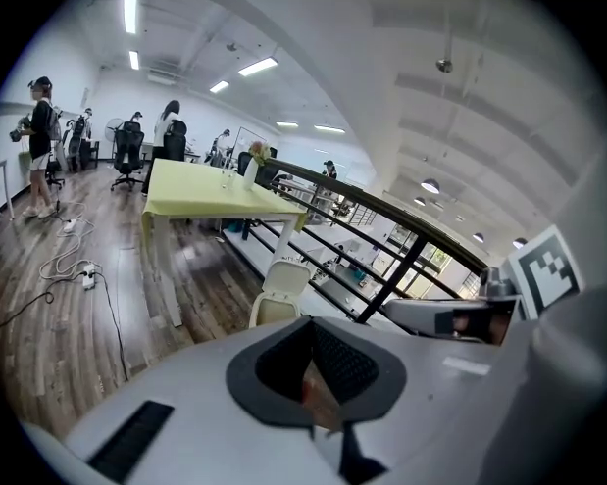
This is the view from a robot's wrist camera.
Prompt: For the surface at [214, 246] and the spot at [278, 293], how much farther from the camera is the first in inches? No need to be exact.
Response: 29

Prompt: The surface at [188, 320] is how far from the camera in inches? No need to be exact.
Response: 29

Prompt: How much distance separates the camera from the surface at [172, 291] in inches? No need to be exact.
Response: 21

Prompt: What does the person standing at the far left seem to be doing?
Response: They are standing and holding a dark object in front of them, though it isn't clear what they are doing with it.

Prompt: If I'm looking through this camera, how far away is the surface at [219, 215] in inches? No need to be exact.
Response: 21

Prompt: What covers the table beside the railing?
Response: A yellow-green tablecloth covers it.

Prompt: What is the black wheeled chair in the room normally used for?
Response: It is normally used for sitting on, usually at a desk.

